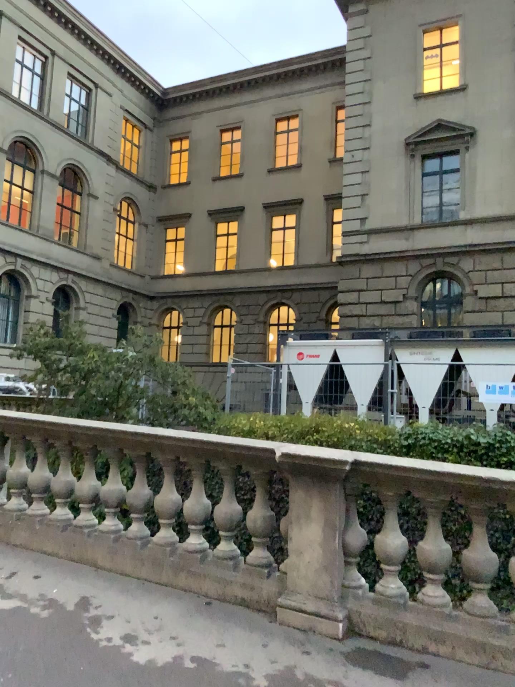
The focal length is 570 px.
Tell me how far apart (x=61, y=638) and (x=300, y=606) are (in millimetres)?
1376

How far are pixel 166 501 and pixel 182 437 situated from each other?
1.63 feet

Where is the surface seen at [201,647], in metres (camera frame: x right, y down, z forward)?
(-0.30, 1.71, 3.14)

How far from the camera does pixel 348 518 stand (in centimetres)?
359

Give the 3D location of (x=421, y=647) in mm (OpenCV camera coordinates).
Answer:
(936, 1765, 3250)

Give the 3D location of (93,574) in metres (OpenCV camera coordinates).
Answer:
(-1.15, 1.69, 4.06)

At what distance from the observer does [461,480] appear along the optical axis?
3.25m

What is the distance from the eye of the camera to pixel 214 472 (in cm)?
409

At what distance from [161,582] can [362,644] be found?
4.70 ft

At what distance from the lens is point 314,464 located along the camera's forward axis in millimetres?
3568

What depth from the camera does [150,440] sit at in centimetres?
422

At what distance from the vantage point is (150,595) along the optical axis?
12.3 ft

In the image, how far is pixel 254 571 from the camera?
12.5 ft

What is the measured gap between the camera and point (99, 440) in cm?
447

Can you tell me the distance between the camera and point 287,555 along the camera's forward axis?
3.62 m

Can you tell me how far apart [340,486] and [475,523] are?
0.80m
